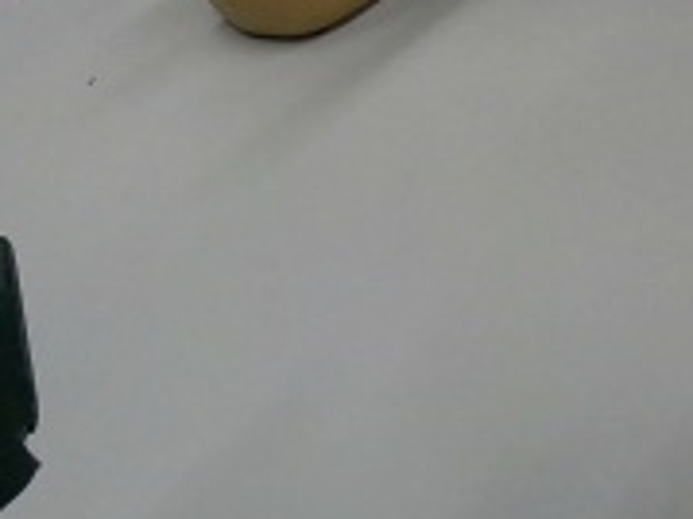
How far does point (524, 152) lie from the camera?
226mm

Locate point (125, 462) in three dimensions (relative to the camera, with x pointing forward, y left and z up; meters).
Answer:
(0.178, 0.047, -0.044)

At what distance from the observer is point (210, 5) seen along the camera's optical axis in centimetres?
34.2

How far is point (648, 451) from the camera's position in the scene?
0.15m

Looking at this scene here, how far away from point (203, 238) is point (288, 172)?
0.108 ft

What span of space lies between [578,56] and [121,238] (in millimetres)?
144

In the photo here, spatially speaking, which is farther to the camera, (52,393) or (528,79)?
(528,79)

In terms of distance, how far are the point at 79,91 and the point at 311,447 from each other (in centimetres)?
19.8

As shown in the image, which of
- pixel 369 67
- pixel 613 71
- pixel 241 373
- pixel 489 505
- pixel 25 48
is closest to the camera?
pixel 489 505

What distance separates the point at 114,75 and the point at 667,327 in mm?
227

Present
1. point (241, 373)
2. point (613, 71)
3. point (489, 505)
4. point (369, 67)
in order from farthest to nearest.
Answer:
point (369, 67), point (613, 71), point (241, 373), point (489, 505)

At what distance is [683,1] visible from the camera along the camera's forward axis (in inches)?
10.39

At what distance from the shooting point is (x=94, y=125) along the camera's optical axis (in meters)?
0.29

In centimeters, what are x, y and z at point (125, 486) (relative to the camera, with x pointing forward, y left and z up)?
(17.3, 4.6, -4.7)

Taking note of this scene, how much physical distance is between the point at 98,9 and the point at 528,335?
0.27 meters

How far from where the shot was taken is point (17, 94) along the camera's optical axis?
32.5 cm

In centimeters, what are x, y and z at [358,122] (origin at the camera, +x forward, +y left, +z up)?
(25.6, -0.4, 4.1)

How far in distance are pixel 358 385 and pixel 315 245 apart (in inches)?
1.98

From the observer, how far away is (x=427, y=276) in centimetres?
19.9

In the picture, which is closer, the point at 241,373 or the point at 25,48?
the point at 241,373

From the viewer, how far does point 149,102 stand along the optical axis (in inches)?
11.60

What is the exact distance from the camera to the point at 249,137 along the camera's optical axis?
0.26m
